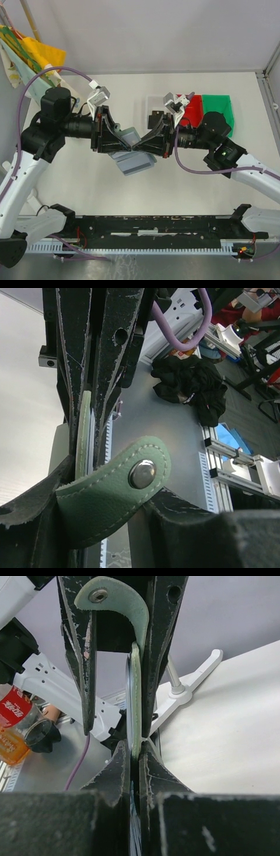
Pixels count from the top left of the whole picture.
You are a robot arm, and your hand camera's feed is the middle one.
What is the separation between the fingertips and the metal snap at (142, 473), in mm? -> 65 millimetres from the fingertips.
